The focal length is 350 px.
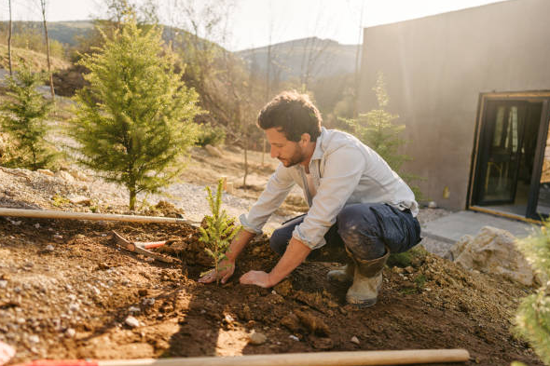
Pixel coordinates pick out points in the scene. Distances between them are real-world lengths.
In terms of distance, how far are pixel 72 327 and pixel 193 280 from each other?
2.99ft

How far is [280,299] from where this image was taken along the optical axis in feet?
7.46

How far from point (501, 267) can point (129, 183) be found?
4492 millimetres

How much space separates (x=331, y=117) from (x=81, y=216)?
2239cm

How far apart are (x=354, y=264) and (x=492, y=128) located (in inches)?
241

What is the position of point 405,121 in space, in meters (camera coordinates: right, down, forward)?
(3.07, -1.45, 8.23)

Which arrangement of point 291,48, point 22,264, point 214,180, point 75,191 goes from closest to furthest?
1. point 22,264
2. point 75,191
3. point 214,180
4. point 291,48

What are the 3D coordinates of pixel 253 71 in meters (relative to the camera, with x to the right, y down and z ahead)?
(-1.38, -7.03, 21.82)

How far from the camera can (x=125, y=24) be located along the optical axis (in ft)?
12.8

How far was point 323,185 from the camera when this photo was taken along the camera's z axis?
87.5 inches

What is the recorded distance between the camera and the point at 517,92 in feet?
21.3

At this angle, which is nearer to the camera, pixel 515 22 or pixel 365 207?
pixel 365 207

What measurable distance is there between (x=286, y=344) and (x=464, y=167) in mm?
6881

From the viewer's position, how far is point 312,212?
221cm

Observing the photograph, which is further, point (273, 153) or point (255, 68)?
point (255, 68)

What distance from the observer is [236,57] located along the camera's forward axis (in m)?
15.6

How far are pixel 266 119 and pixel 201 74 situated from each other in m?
18.1

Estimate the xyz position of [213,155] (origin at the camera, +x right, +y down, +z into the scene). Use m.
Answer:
(-2.38, -1.04, 13.37)

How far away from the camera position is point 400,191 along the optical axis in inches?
102

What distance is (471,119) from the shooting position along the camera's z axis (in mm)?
7169

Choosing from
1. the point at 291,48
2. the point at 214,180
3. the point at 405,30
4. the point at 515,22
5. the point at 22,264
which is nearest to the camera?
the point at 22,264

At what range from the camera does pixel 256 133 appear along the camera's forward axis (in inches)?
740

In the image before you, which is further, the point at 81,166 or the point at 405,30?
the point at 405,30
